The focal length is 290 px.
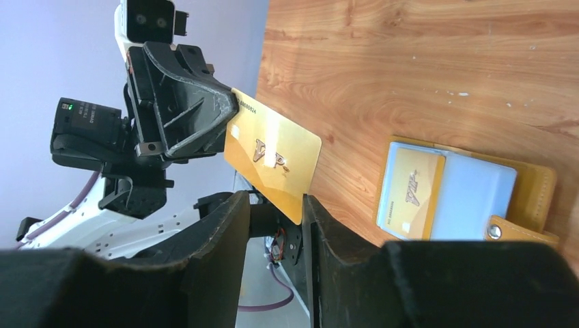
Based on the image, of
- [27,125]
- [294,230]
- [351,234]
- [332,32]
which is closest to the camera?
[351,234]

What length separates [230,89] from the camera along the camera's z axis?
7.77 inches

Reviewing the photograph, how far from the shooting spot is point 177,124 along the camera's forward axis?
0.229 m

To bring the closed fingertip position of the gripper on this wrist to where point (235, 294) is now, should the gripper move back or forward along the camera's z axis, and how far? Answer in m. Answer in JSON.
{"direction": "back", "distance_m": 0.041}

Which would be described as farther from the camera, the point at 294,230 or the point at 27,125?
the point at 27,125

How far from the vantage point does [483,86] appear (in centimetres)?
23.2

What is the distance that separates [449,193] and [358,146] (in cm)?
14.4

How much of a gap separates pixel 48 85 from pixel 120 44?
46.9cm

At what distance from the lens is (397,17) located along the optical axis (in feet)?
1.034

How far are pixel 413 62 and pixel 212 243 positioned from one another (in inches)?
11.29

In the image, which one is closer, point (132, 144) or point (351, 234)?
point (351, 234)

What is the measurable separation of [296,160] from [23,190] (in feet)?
2.485

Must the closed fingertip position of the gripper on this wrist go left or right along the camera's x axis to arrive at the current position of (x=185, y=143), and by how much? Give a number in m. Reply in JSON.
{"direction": "left", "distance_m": 0.069}

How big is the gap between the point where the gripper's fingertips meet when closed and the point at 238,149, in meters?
0.059

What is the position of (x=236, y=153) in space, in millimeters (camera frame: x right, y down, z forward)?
(-34, -6, 198)

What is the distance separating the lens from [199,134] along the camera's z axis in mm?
210

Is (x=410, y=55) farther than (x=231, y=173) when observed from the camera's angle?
No

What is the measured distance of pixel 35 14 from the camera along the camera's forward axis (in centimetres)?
54.8

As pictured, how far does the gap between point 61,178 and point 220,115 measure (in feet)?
2.157

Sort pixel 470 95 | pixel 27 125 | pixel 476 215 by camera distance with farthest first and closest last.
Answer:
1. pixel 27 125
2. pixel 470 95
3. pixel 476 215

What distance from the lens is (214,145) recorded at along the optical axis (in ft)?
0.778

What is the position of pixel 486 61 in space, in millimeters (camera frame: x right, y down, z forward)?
(159, -81, 231)

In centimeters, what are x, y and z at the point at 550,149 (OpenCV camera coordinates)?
(17.6, -0.8, 19.3)

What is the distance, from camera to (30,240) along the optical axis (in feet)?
1.336

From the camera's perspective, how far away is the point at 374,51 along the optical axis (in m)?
0.346

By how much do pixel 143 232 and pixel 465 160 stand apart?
457 millimetres

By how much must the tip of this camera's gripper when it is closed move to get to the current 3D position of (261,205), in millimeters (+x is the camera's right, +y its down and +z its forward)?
(-41, 64, 410)
